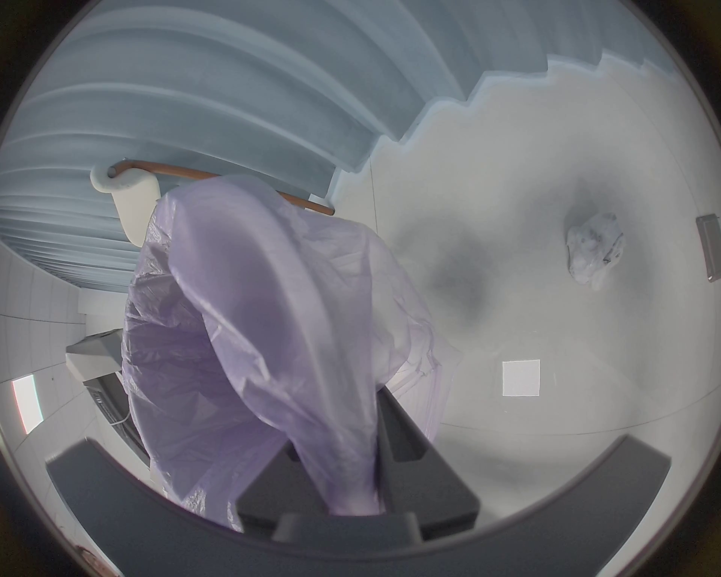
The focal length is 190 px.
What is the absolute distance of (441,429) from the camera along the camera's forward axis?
356 mm

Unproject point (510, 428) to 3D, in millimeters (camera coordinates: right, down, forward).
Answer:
(285, 263, 257)

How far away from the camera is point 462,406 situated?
13.17 inches

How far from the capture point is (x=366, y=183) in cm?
58.5

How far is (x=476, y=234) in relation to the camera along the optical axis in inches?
13.75

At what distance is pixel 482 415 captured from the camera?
30.1 cm

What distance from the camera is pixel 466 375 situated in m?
0.340

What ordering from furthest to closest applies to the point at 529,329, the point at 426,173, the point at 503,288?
1. the point at 426,173
2. the point at 503,288
3. the point at 529,329

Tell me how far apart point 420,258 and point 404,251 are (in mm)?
49

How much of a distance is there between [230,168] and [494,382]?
88.8 centimetres

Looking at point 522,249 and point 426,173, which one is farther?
point 426,173

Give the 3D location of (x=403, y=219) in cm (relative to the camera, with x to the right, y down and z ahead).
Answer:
(11.4, -17.7, 47.7)

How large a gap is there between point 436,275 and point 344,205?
16.81 inches

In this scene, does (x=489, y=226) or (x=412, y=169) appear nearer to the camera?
(x=489, y=226)

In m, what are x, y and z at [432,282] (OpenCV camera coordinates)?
(0.162, -0.015, 0.416)

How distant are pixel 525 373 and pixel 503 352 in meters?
0.057

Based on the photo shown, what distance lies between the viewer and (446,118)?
38.6 centimetres

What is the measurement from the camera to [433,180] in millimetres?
421

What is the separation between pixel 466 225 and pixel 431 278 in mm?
138

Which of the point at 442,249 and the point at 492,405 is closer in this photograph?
the point at 492,405

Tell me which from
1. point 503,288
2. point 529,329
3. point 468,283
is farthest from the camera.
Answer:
point 468,283

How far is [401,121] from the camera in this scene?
42.0 cm

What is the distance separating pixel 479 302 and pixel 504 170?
27.8 cm
